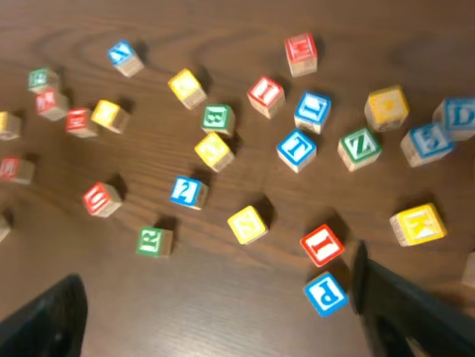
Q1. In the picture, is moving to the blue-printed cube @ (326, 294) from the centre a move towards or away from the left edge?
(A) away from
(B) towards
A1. A

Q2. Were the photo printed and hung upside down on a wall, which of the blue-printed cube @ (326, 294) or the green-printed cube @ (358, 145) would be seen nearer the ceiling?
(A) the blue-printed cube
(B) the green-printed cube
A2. A

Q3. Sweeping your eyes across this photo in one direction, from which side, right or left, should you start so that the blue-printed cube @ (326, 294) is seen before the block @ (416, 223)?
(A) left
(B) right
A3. A

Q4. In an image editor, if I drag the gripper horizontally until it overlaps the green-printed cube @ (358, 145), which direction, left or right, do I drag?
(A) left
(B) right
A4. B

